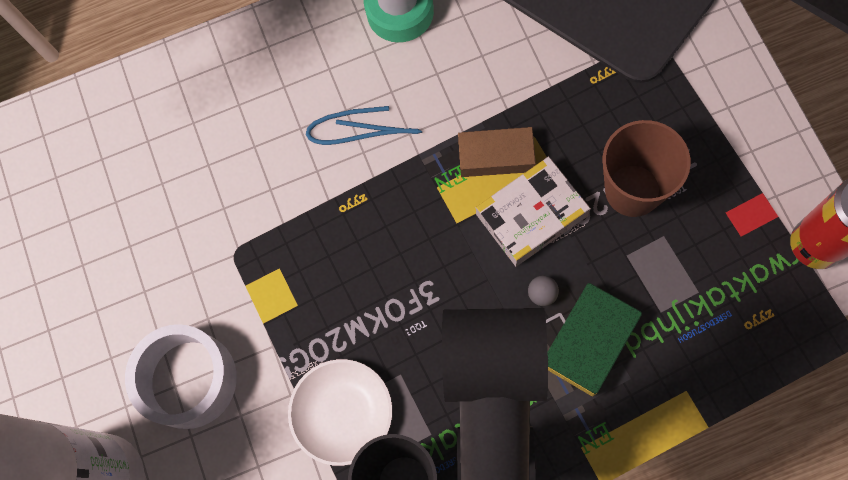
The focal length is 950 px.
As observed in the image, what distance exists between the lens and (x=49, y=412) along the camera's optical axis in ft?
3.101

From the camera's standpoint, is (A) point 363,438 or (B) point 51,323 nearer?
(A) point 363,438

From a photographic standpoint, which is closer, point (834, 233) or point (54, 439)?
point (54, 439)

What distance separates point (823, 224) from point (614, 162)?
0.203 meters

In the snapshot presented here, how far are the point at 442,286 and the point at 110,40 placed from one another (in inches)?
45.86

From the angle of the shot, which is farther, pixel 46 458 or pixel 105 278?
pixel 105 278

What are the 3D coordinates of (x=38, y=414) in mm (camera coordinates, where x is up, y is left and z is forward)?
(-174, 384, 945)

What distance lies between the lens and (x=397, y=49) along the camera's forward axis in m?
1.025

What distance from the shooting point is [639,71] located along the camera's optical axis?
986 mm

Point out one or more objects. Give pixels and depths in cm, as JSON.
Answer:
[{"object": "box", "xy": [532, 211], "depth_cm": 93.6}, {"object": "ball", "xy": [543, 290], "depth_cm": 91.1}]

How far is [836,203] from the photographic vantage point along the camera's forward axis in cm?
81.0

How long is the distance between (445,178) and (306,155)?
0.149m

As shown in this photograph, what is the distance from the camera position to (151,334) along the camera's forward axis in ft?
2.984

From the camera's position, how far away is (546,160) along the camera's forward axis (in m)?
0.949

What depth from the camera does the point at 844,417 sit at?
61.00 inches

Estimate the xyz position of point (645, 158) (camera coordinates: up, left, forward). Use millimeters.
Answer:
(81, -221, 947)

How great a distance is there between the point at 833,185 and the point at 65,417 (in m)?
0.801

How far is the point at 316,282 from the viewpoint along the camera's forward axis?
0.960m
